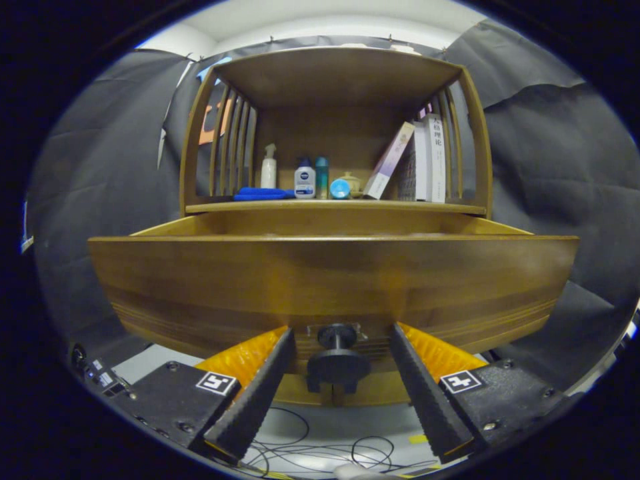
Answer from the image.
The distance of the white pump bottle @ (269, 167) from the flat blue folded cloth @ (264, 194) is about fourteen centimetres.
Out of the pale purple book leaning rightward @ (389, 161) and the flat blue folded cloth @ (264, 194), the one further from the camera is the flat blue folded cloth.
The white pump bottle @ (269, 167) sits sixty-one centimetres from the camera.
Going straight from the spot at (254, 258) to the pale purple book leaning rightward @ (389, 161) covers forty-four centimetres.
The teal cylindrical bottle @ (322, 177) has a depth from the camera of sixty-two centimetres.
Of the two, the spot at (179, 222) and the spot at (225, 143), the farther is the spot at (225, 143).
